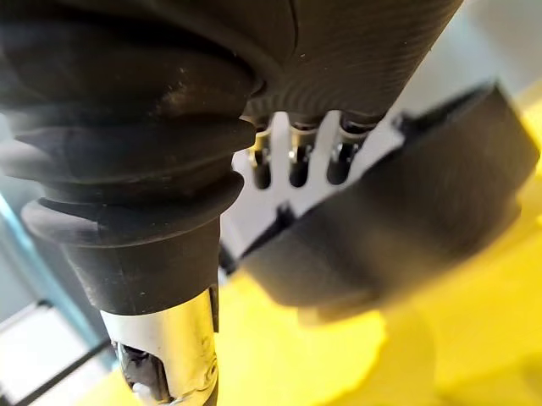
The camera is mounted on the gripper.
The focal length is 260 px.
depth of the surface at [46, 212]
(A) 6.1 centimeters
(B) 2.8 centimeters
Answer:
A
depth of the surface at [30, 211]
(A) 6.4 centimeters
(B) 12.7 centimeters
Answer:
A
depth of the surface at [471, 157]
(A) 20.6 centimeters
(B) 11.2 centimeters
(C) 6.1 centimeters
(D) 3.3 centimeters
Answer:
B
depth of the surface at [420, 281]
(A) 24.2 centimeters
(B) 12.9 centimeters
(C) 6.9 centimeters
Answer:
B
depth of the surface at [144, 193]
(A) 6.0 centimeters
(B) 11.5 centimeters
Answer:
A
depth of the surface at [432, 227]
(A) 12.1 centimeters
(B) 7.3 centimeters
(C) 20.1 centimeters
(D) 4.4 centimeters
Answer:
A
